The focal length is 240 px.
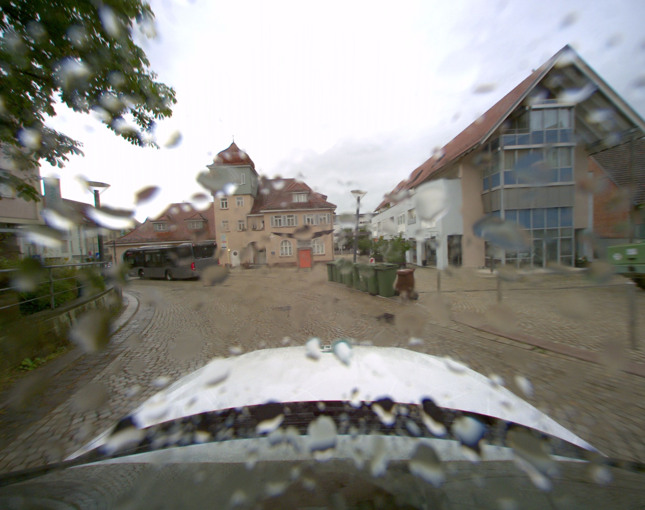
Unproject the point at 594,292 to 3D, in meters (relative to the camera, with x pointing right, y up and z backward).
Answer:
(8.21, -1.18, -7.40)

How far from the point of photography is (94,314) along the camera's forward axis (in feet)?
19.1

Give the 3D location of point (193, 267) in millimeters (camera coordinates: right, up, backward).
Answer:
(-10357, -1031, -18748)

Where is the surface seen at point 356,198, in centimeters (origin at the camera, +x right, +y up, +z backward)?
(146, 267, -1190)

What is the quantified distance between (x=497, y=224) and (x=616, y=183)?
59.0 ft

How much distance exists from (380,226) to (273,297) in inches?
1432

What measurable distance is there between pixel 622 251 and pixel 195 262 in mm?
22218

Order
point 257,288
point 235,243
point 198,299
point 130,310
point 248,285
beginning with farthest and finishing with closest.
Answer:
point 235,243, point 248,285, point 257,288, point 198,299, point 130,310

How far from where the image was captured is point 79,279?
5.98 meters

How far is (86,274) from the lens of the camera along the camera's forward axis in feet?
20.0

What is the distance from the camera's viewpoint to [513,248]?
2235 centimetres

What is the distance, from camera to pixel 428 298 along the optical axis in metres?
7.55

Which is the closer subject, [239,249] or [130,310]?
[130,310]

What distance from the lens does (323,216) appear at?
3052 cm

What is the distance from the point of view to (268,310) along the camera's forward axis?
7.38 metres

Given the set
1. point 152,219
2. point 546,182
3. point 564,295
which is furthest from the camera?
point 152,219

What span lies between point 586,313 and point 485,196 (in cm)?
1690

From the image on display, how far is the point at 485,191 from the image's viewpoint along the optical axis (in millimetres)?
19056

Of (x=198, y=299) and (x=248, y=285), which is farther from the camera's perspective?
(x=248, y=285)

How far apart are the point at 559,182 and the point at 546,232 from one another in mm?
5674

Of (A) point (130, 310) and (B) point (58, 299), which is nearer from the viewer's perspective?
(B) point (58, 299)

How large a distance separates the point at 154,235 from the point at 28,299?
35.2 m

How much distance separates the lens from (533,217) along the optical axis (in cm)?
1747
